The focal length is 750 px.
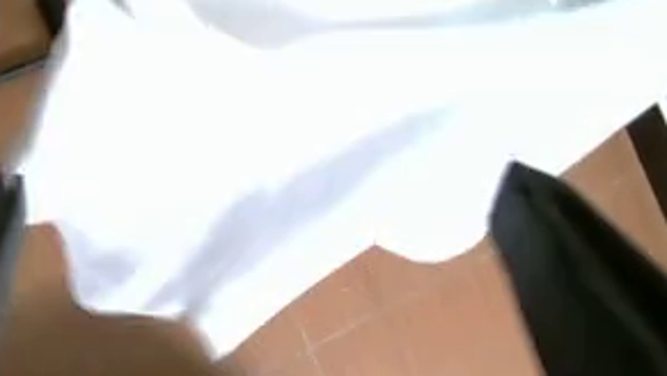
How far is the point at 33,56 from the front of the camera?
4.014ft

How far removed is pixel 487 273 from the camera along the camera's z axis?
60.33 inches

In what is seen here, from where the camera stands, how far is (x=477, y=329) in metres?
1.510

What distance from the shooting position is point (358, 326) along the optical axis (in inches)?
55.27

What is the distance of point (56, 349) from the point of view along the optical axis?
45.81 inches

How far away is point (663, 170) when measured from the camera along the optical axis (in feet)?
5.599

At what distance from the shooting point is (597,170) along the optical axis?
1696 millimetres
